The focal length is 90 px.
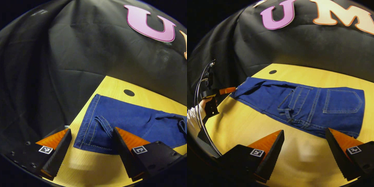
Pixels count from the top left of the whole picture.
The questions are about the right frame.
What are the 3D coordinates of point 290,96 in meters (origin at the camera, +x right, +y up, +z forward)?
(0.035, -0.015, 0.311)

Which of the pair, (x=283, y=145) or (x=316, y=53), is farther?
(x=316, y=53)

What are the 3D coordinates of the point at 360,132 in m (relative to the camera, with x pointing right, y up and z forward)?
(0.234, -0.143, 0.139)

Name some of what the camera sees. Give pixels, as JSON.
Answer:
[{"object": "white sleeve", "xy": [192, 117]}]

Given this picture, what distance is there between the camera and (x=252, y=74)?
0.904 metres

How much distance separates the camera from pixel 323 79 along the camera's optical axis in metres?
0.388

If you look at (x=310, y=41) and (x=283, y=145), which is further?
(x=310, y=41)

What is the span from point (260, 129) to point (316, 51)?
509 millimetres

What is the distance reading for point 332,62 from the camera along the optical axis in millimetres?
378

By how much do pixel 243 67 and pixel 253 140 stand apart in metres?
0.867

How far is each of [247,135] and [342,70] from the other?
59.9 centimetres

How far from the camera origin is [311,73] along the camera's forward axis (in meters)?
0.454

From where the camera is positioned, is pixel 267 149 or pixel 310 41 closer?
pixel 267 149

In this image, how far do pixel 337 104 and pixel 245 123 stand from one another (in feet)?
1.139

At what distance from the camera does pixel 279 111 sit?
0.819 feet

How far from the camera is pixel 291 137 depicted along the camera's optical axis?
0.717ft

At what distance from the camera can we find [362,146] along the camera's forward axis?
39 mm

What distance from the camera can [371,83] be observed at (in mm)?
251
